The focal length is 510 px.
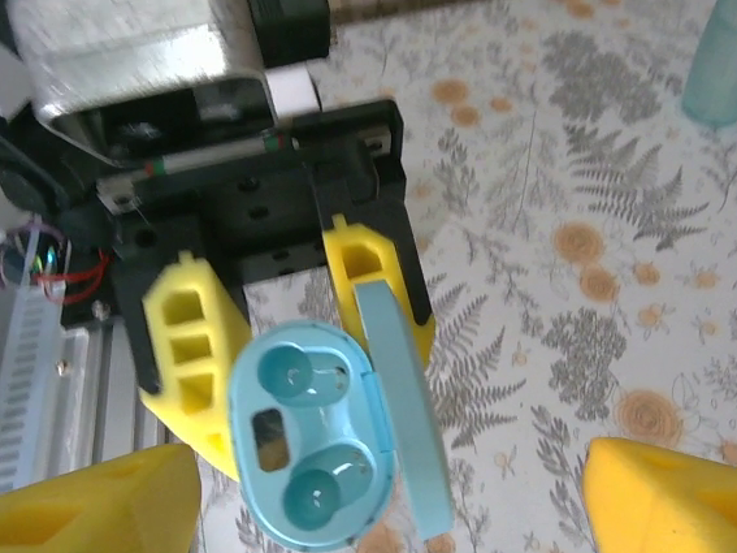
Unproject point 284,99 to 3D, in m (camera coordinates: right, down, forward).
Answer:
(-0.026, -0.054, 0.156)

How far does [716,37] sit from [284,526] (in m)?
0.489

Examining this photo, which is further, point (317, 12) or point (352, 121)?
point (352, 121)

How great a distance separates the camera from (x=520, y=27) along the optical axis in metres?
0.567

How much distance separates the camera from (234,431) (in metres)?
0.132

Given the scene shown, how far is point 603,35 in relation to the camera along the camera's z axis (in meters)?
0.545

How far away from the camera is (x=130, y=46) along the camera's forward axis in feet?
0.294

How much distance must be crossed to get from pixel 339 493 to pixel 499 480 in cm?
23.1

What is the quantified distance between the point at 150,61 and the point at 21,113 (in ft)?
1.003

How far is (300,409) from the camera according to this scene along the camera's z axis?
13.4 cm

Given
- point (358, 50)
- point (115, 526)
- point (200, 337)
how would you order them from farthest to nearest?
point (358, 50), point (200, 337), point (115, 526)

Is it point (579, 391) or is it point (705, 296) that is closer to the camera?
point (579, 391)

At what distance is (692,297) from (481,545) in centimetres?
24.2

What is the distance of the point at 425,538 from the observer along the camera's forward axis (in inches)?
4.01

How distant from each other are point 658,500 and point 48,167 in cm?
39.1

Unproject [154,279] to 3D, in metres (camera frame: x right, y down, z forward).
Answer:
(-0.060, 0.001, 0.143)

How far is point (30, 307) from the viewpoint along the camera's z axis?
43.6 cm

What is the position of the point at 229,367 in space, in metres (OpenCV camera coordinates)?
(-0.038, 0.025, 0.141)

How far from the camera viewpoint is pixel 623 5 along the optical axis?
569 mm

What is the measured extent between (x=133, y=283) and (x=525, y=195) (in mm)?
370

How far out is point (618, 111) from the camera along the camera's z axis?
0.484m

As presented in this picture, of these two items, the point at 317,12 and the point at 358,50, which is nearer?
the point at 317,12

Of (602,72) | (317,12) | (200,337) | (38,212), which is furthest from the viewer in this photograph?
(602,72)
